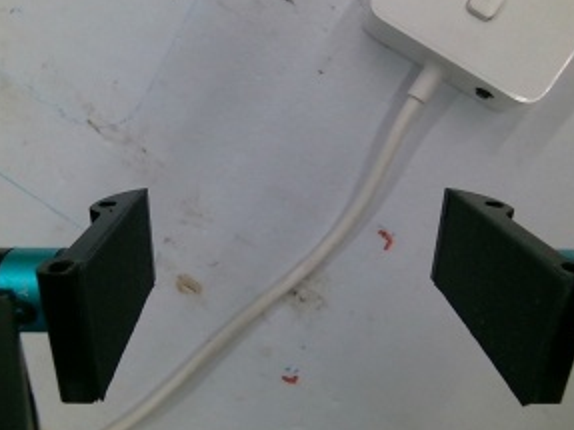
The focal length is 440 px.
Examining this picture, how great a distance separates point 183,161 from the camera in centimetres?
23.7

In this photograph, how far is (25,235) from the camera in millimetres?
252

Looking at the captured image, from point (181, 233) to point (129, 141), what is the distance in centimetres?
5.9

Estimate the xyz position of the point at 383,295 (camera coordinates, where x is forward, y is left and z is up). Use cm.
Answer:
(23.9, -5.1, -4.3)

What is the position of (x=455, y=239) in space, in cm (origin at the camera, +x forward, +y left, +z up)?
(11.7, -4.4, -0.6)

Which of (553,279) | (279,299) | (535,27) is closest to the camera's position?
(553,279)

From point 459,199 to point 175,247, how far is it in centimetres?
17.1

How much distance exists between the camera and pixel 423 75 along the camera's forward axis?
0.676 ft

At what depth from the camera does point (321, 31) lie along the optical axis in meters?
0.222

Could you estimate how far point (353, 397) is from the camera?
9.80 inches

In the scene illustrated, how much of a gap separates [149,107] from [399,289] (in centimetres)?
16.8

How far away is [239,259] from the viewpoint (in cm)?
24.3

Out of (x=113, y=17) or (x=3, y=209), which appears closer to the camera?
(x=113, y=17)

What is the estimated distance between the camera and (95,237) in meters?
0.082

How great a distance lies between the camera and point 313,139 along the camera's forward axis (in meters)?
0.230

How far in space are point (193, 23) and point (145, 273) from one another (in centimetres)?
16.3

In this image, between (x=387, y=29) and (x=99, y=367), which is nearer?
(x=99, y=367)

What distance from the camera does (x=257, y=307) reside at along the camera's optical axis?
24.3cm

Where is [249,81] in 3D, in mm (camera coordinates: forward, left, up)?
(228, 20, 71)

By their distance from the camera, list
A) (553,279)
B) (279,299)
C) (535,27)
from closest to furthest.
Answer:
(553,279) → (535,27) → (279,299)

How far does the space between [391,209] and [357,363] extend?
8.8 cm

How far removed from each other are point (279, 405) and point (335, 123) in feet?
0.536

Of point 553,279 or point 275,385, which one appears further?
point 275,385
